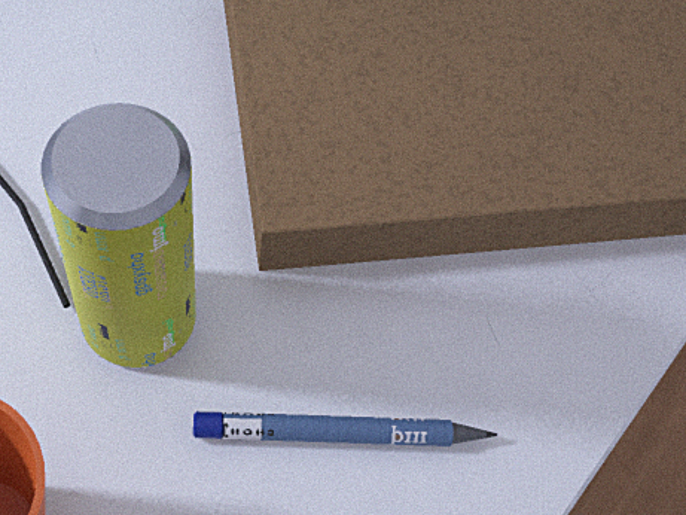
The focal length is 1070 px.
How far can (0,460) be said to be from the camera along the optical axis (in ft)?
1.375

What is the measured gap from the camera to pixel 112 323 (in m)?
0.431

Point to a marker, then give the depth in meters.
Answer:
(334, 429), 0.462 meters

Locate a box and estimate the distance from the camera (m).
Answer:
[482,93], 0.522 m

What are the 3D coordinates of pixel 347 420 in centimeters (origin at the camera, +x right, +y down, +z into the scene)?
(0.2, 7.0, 46.5)

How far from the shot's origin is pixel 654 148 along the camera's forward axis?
51.6cm

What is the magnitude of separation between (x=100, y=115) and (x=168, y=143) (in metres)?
0.027

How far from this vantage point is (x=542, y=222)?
0.505 metres

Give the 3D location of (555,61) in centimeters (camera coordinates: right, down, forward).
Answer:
(10.3, -9.5, 53.5)

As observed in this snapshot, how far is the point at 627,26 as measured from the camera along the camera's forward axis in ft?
1.806

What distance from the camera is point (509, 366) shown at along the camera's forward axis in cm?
49.7

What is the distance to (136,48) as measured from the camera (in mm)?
560

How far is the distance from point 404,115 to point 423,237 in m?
0.059

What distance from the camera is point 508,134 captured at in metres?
0.512
